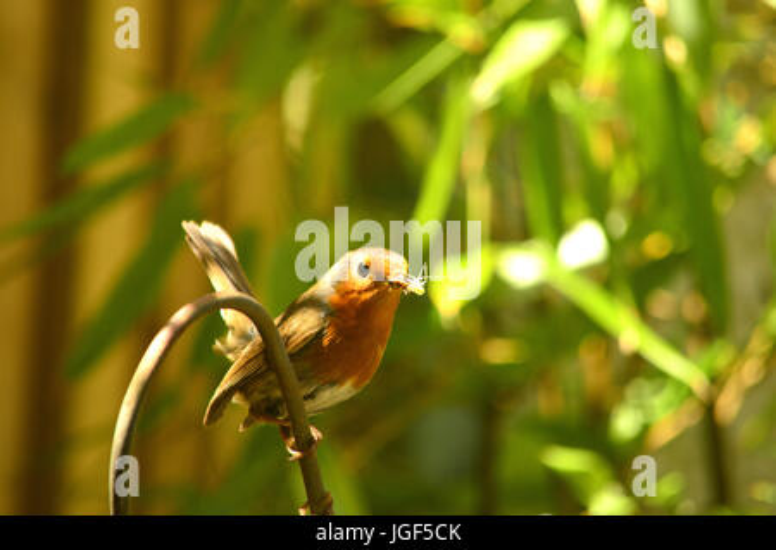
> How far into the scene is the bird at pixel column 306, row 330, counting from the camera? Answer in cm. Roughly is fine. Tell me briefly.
Depth: 71 centimetres.
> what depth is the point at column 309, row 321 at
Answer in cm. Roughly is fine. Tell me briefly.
71 centimetres, roughly.
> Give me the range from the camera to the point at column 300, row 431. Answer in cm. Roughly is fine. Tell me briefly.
Maybe 71 centimetres.
